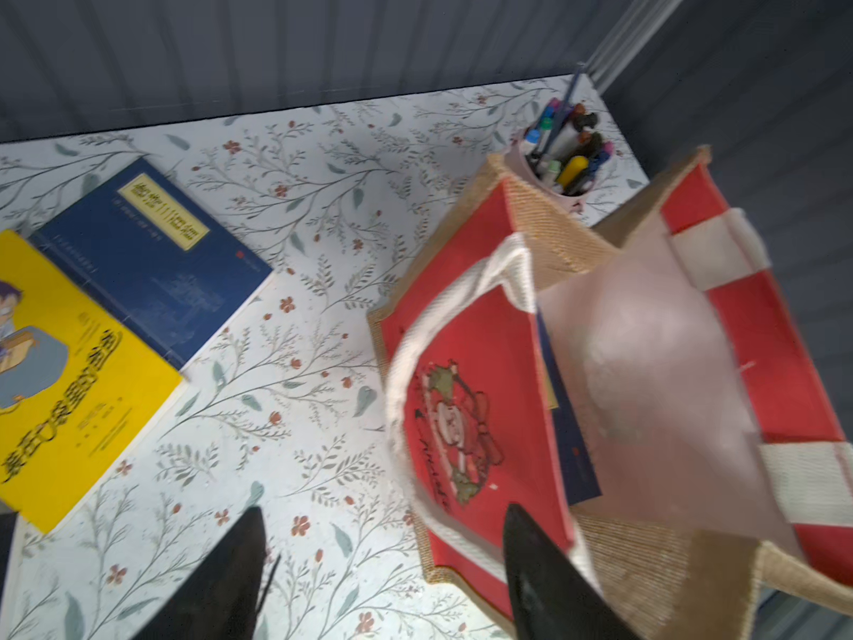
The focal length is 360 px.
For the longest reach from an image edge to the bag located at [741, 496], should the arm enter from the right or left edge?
left

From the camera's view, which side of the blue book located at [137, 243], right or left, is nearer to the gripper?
right

